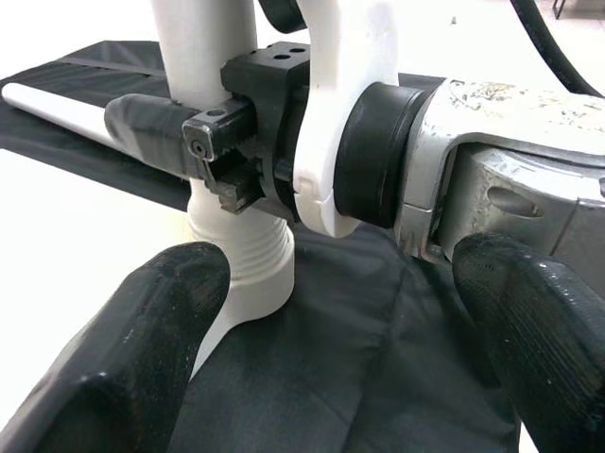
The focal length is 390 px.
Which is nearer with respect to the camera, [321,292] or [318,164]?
[318,164]

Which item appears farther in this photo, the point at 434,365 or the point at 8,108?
the point at 8,108

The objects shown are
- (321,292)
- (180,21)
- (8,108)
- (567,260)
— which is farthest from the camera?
(8,108)

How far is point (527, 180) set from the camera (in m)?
0.08

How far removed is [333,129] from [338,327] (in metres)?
0.13

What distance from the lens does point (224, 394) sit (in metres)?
0.17

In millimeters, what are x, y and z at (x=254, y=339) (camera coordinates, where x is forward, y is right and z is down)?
(193, -27, 57)

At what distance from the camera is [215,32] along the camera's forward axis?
119 millimetres

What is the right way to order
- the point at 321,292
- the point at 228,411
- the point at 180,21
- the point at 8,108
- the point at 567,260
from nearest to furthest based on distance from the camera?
the point at 567,260
the point at 180,21
the point at 228,411
the point at 321,292
the point at 8,108

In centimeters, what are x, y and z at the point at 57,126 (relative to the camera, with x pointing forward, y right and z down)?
(32.6, -21.6, -8.5)

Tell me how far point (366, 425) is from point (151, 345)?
13.3 cm

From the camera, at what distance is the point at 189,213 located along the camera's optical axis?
172 millimetres

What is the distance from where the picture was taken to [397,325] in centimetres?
20.4

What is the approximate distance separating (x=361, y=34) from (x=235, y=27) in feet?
0.15

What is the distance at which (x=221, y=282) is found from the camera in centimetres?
9.5

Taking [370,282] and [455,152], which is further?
[370,282]

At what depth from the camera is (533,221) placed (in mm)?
86

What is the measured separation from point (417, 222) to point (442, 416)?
112mm

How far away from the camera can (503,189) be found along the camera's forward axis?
0.285 ft

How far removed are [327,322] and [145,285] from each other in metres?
0.15

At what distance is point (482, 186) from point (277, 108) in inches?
2.31

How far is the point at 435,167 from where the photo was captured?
0.09m

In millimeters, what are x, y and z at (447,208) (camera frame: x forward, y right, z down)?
(104, 38, -5)
